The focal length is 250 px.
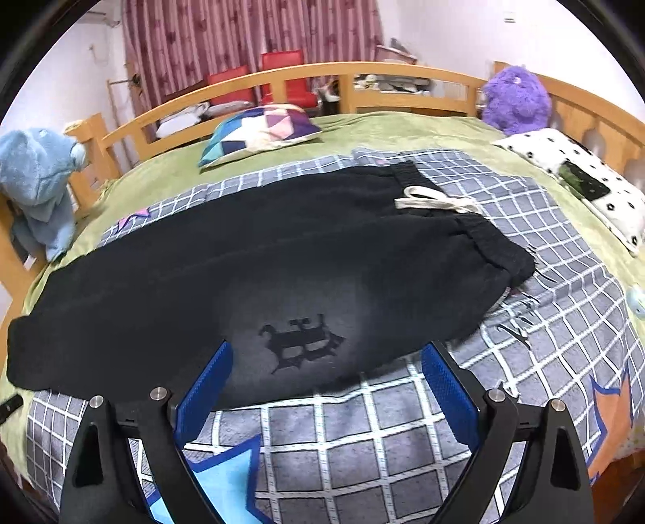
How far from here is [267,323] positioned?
0.219 m

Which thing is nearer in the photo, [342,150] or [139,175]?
[342,150]

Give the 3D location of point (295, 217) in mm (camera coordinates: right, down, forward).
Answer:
(-45, -81, 345)

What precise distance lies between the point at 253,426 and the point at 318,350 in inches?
3.31

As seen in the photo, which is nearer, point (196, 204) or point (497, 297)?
point (497, 297)

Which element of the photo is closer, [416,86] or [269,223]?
[269,223]

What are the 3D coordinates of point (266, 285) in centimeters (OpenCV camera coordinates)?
(-6.1, 1.1, 24.2)

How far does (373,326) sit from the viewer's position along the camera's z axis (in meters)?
0.209

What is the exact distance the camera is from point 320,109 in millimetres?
1490

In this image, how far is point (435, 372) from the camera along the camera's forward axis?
0.093 meters

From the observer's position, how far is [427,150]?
0.533 m

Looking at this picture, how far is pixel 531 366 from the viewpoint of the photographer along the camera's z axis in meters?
0.165

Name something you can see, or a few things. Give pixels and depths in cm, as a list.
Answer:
- wooden bed rail (323,69): 72.9 cm
- checked blanket (363,435): 15.6 cm
- black pants (250,258): 26.3 cm

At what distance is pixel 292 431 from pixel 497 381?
0.179m

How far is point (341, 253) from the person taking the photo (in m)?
0.258

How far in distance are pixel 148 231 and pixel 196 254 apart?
0.543 feet

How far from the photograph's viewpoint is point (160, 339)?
21.1 centimetres

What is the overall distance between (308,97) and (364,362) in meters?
1.831
